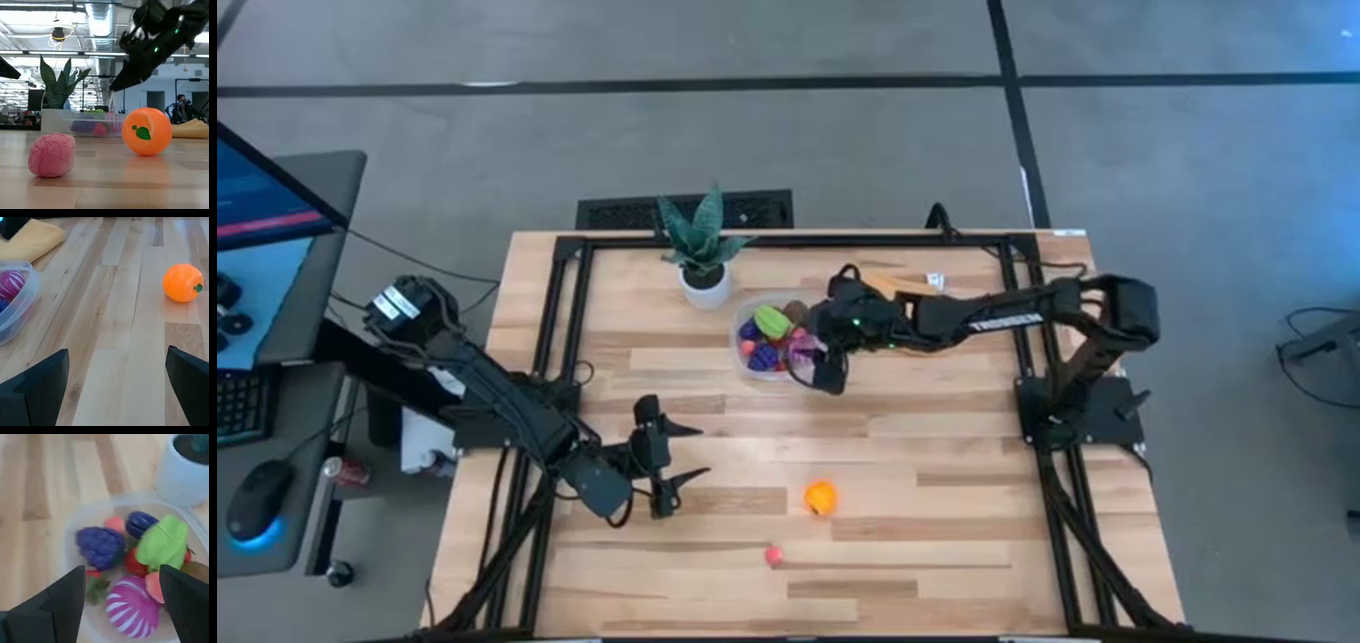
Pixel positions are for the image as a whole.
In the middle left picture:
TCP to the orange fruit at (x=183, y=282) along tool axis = 6.6 inches
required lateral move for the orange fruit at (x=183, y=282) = right
